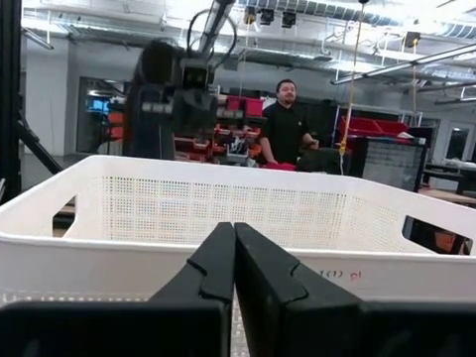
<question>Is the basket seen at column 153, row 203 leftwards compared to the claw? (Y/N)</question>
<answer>Y</answer>
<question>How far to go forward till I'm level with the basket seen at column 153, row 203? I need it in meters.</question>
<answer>The forward offset of the basket seen at column 153, row 203 from the gripper's fingertips along the tool axis is 0.276 m.</answer>
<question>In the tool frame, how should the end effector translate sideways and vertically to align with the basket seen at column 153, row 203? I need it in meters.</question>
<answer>To center the basket seen at column 153, row 203 on the tool axis, the gripper moves 0.071 m left and 0.117 m down.</answer>
